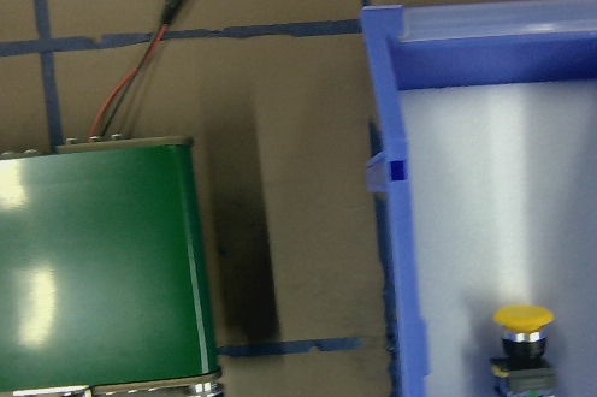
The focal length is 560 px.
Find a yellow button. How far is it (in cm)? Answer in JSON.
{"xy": [518, 319], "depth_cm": 38.9}
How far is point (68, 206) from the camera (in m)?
0.352
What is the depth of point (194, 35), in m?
0.410
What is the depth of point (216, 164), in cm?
42.0
